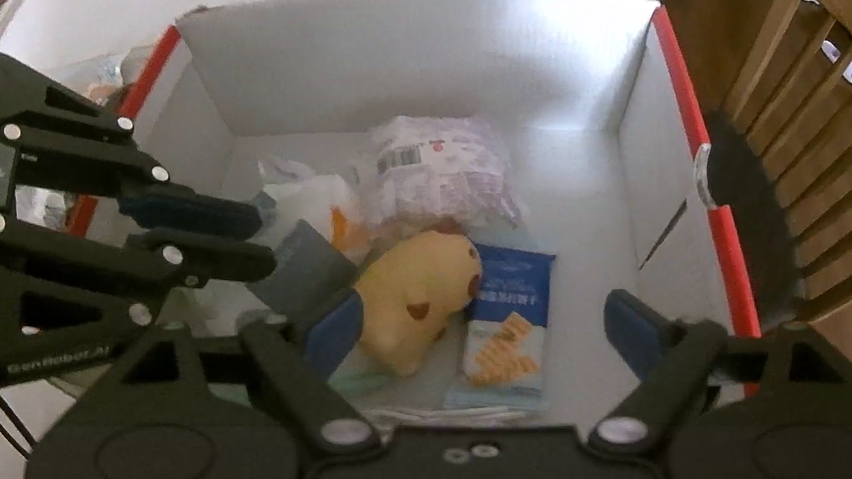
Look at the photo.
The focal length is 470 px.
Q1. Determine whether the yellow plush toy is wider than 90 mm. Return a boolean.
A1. False

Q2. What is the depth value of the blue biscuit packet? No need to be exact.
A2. Around 227 mm

